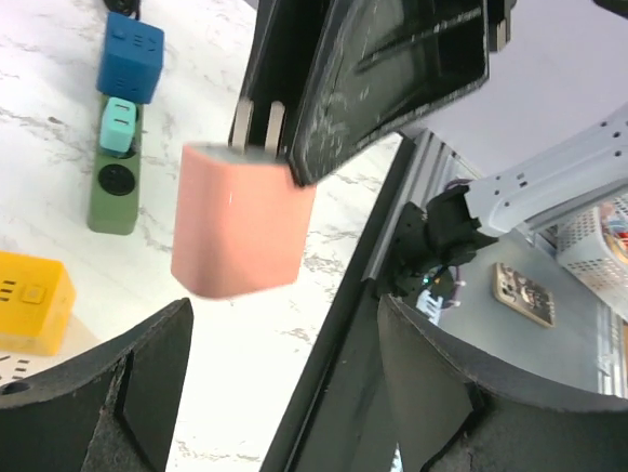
### If the robot exchanged the positions of the green block located at (115, 191) and the yellow socket block located at (14, 303), would the green block located at (115, 191) appear on the left or right of the yellow socket block located at (14, 303)?
(1) right (2) left
2

### Judging by the camera image, is 'the gripper is not to the left of the yellow socket block located at (14, 303)' false or true?
(1) true (2) false
1

### Were the green block located at (115, 191) exchanged with an item placed at the very middle of the picture, in which direction, right or left, would the green block located at (115, 191) be carried?
(1) left (2) right
2

### After turning the picture upside down, would the green block located at (115, 191) end up nearer the bottom edge than the yellow socket block located at (14, 303)?
(1) yes (2) no
1

### Consider two claims. First: the green block located at (115, 191) is farther from the lens than the yellow socket block located at (14, 303). Second: the yellow socket block located at (14, 303) is farther from the lens than the green block located at (115, 191). Which one is correct, the first claim or the second claim?
(1) the second claim (2) the first claim
2

### If a radar at the camera scanned the scene, which of the yellow socket block located at (14, 303) or the green block located at (115, 191) would give the shorter echo delay?
(1) the yellow socket block (2) the green block
1

